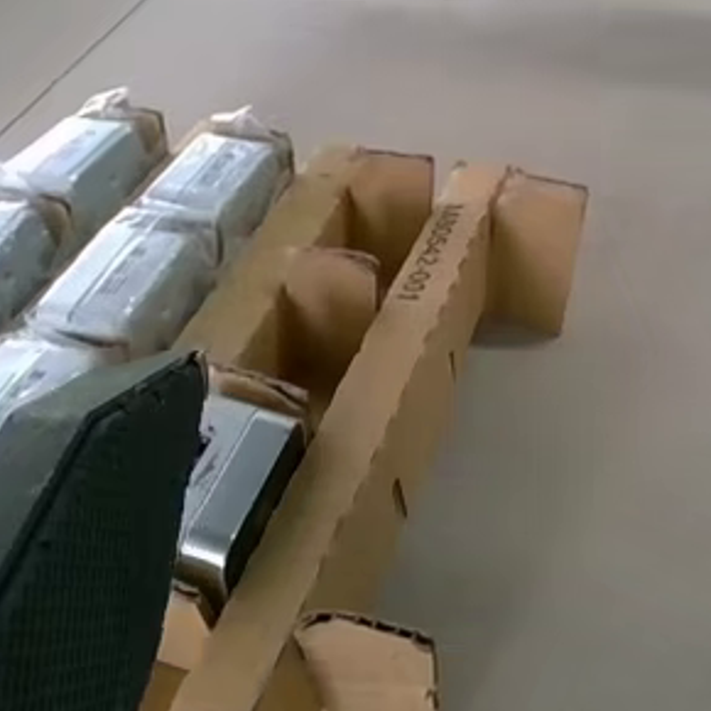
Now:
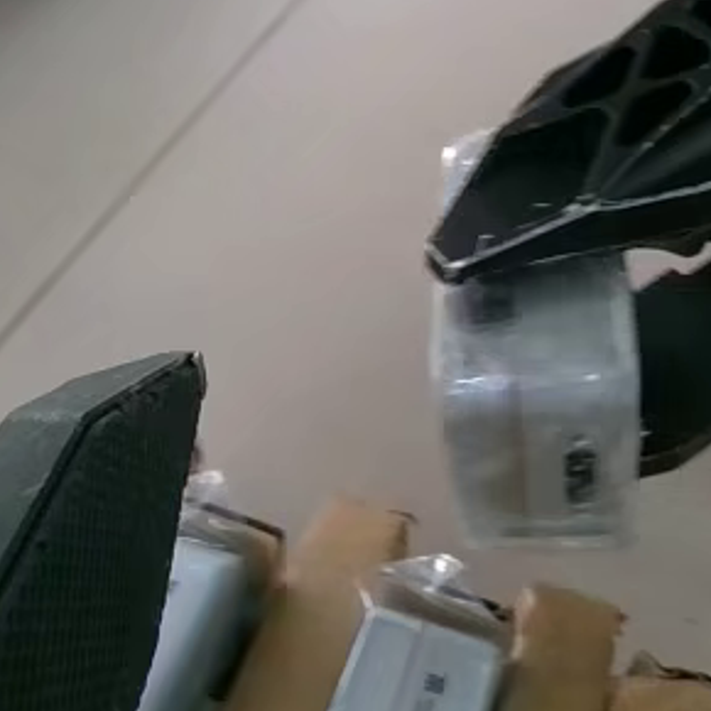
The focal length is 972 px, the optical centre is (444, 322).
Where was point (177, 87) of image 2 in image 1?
out of view
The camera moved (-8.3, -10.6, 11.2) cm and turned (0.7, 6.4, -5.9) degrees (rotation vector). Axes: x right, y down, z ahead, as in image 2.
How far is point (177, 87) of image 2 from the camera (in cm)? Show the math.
In image 1: out of view, so can't triangulate
Estimated depth ≈ 36.7 cm
